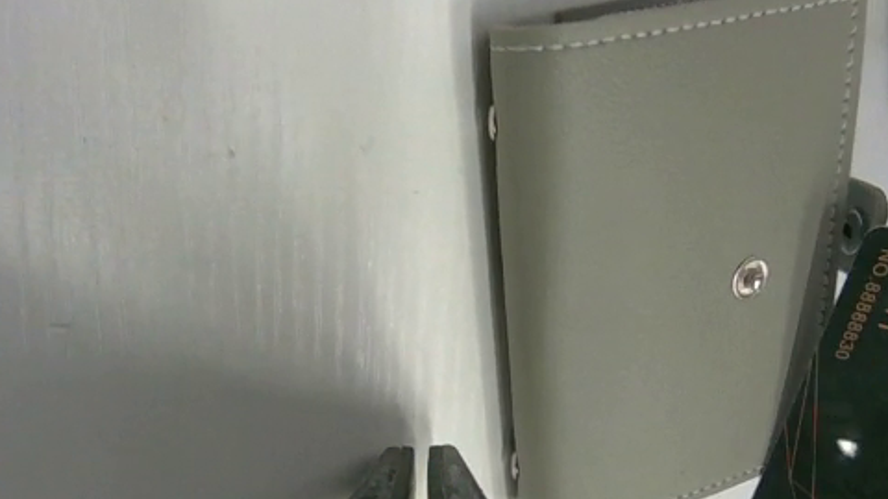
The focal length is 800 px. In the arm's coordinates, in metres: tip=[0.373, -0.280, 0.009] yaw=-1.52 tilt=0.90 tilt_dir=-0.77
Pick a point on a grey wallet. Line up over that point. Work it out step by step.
Grey wallet: at (670, 128)
Where the gripper would land: (411, 458)
Error right in the image ≈ 0.034 m
Error up in the image ≈ 0.059 m
Image right, in the arm's axes = (cos(yaw), sin(yaw)) = (cos(-1.52), sin(-1.52)) = (0.051, -0.999)
Image up, in the arm's axes = (-sin(yaw), cos(yaw)) = (0.999, 0.051)
Move = error right × image right + error up × image up = 0.034 × (0.051, -0.999) + 0.059 × (0.999, 0.051) = (0.061, -0.031) m
Goal = tip + move = (0.373, -0.280) + (0.061, -0.031) = (0.434, -0.311) m
Length of the move = √(0.061² + (-0.031)²) = 0.068 m
Lined up to begin with (within 0.02 m)? 0.068 ≥ 0.02, so no
